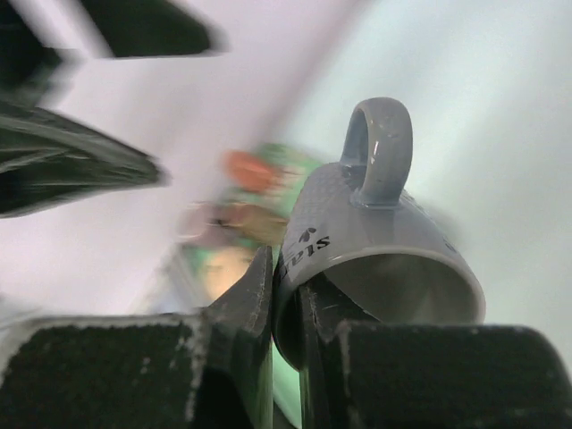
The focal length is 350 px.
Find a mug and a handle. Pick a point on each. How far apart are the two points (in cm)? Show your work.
Mug: pixel (356, 230), depth ≈ 10.3 cm
Handle: pixel (378, 147), depth ≈ 10.3 cm
Difference across the image ≈ 2.5 cm
Depth difference = 10.3 - 10.3 = 0.0 cm
Total distance = sqrt(difference across the image^2 + depth difference^2) = sqrt(2.5^2 + 0.0^2) = 2.5 cm
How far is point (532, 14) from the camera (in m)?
0.458
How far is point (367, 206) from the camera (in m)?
0.114
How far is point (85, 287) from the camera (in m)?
0.745
